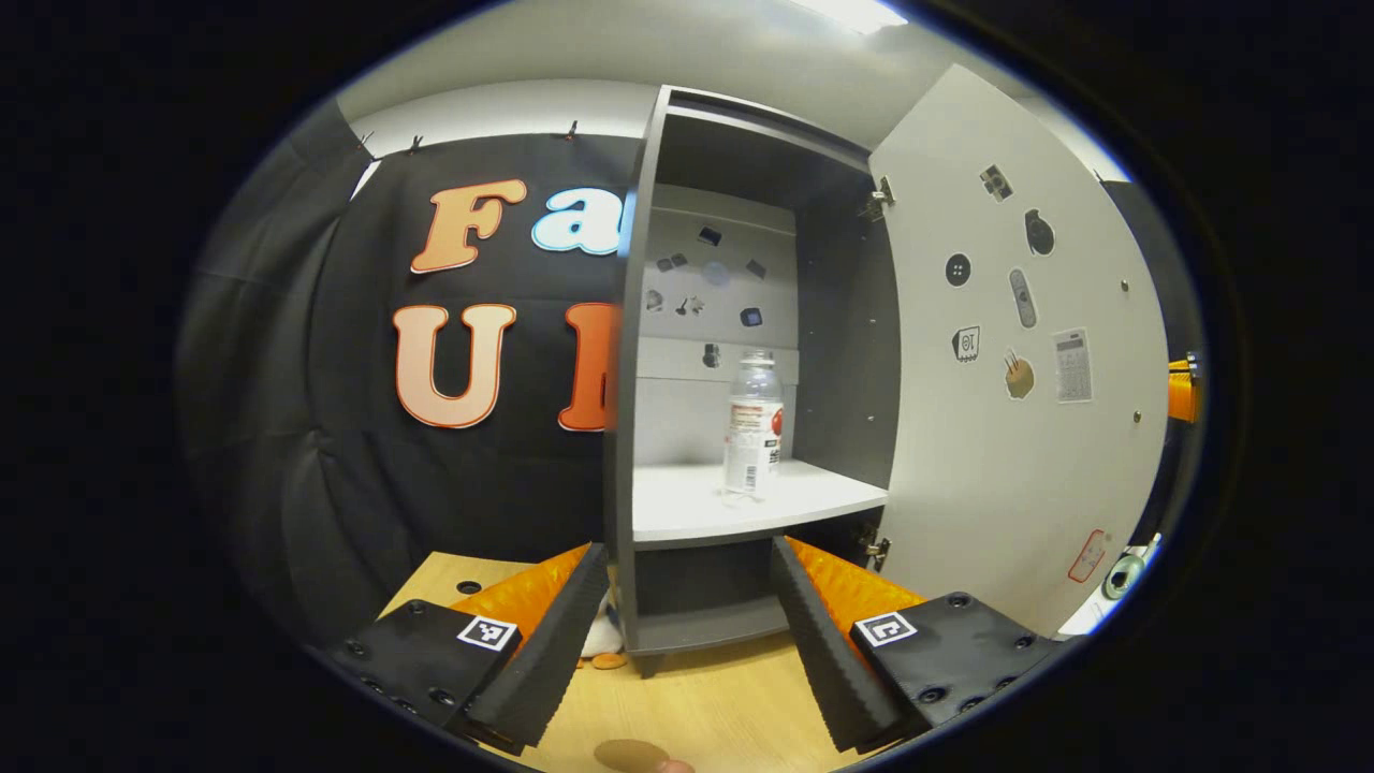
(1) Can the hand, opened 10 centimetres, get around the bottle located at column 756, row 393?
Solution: Yes
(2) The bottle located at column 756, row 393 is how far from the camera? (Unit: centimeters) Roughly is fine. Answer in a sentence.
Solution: The camera is separated from the bottle located at column 756, row 393 by 36 centimetres.
